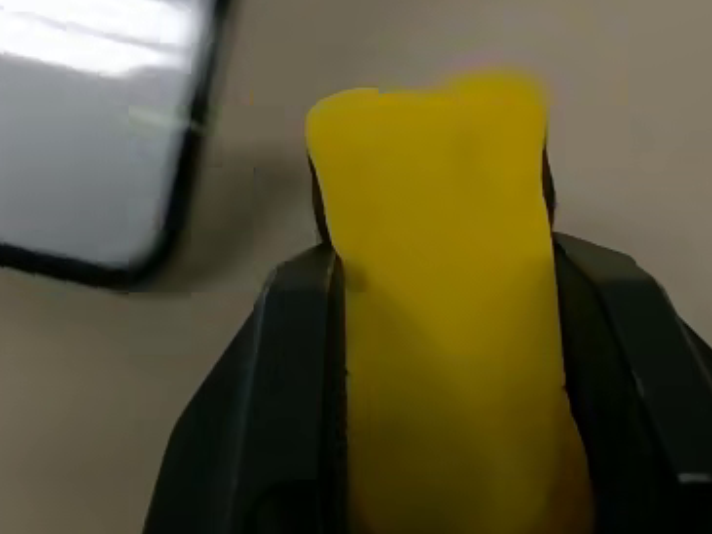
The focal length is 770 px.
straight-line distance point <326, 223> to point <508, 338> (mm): 28
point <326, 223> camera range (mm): 99
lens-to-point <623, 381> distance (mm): 71
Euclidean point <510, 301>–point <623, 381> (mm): 20
